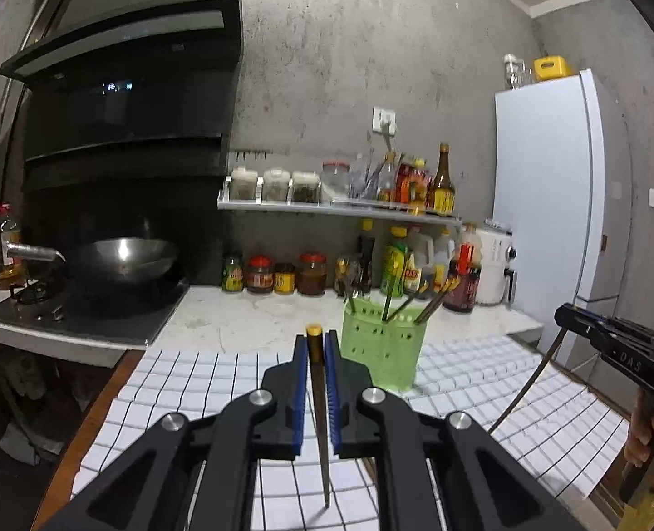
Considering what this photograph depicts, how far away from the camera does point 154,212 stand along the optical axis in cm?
76.7

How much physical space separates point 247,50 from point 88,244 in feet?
2.700

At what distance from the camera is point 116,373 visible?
361 millimetres

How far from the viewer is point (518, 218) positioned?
35.94 inches

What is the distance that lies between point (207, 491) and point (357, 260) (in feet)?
2.964

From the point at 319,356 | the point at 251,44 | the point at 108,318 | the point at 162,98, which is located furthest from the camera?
the point at 251,44

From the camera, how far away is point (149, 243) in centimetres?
76.4

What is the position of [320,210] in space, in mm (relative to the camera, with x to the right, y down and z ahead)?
(-17, -154, 780)

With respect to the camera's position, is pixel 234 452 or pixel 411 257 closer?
pixel 234 452

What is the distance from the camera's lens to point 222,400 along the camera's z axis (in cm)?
36.2

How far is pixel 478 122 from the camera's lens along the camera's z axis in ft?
3.170

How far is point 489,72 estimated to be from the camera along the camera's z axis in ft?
2.990

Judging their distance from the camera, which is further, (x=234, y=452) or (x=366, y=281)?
(x=366, y=281)

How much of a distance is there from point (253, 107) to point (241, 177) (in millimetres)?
274

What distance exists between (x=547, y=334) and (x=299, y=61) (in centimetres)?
128.5

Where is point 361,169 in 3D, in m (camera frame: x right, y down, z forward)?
(0.106, -0.295, 0.817)

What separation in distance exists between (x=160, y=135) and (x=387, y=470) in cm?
93.4

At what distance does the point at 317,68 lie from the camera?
0.793 meters

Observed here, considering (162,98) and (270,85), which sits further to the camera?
(270,85)

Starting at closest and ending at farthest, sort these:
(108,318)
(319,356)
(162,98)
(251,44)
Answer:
1. (319,356)
2. (108,318)
3. (162,98)
4. (251,44)

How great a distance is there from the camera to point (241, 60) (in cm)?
71.5

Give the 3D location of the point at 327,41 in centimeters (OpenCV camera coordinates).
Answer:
(1.2, -80.9, 76.7)

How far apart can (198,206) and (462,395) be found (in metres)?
0.862
